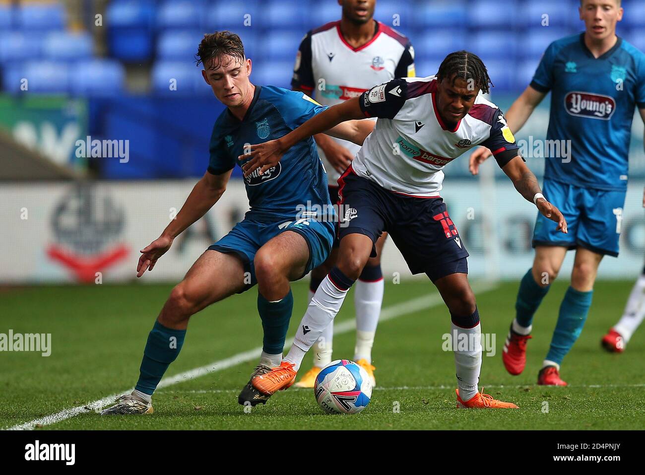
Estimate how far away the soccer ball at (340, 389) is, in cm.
471.1
